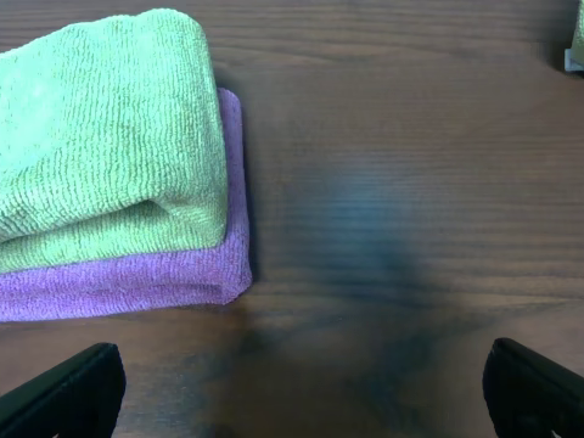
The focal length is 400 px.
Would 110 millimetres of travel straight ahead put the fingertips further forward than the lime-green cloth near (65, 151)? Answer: yes
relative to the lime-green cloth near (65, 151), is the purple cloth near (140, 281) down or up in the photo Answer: down
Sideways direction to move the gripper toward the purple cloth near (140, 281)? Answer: left
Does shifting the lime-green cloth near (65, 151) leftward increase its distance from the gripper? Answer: yes
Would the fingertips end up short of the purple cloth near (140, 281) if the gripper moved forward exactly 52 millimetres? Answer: yes
